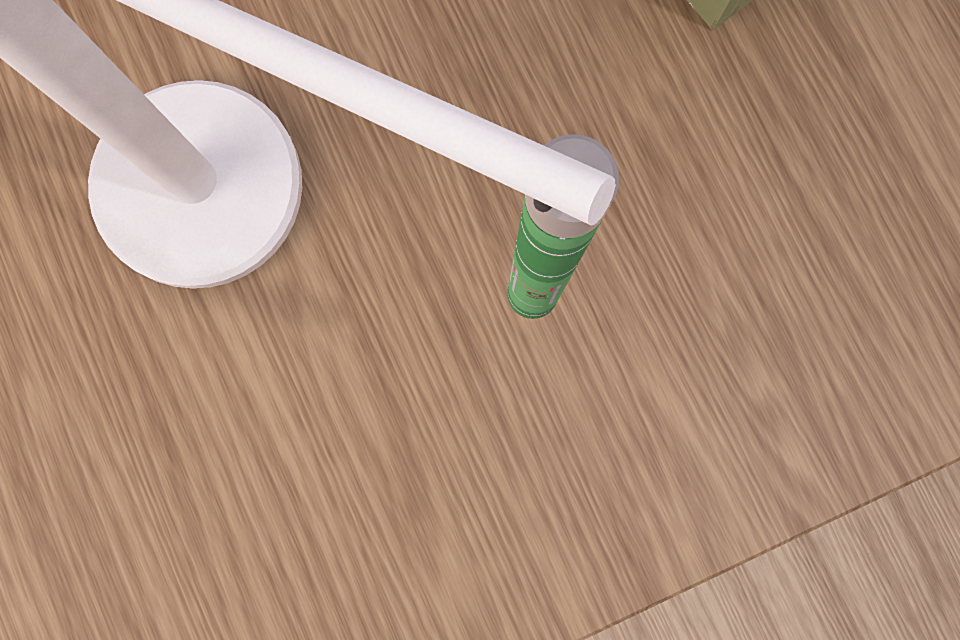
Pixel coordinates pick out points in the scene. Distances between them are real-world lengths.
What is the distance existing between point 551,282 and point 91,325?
1.112 ft

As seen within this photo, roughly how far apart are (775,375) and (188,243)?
0.296 m

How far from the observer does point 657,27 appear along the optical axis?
489 mm

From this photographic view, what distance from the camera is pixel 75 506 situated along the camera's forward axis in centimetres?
45.7

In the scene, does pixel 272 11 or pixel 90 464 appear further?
pixel 272 11

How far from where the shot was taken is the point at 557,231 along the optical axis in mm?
154

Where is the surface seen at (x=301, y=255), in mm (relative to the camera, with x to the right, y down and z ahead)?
(-90, -32, 473)

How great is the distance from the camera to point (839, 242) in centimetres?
47.4

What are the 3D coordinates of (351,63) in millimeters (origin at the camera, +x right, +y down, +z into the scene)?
(-20, -39, 145)

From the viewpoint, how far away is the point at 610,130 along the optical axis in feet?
1.581

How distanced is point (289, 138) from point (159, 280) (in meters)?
0.095

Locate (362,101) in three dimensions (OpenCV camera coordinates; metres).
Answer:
(-0.018, -0.033, 0.142)

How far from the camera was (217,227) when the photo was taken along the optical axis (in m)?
0.461

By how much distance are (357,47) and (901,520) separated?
1.204 meters

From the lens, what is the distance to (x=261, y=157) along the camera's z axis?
18.32 inches

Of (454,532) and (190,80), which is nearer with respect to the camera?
(454,532)

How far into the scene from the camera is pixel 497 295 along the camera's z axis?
0.471 m

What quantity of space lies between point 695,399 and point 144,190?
0.290m

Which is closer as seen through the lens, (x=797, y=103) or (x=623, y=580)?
(x=623, y=580)

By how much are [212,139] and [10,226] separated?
11.3cm

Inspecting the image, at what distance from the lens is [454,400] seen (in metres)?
0.464
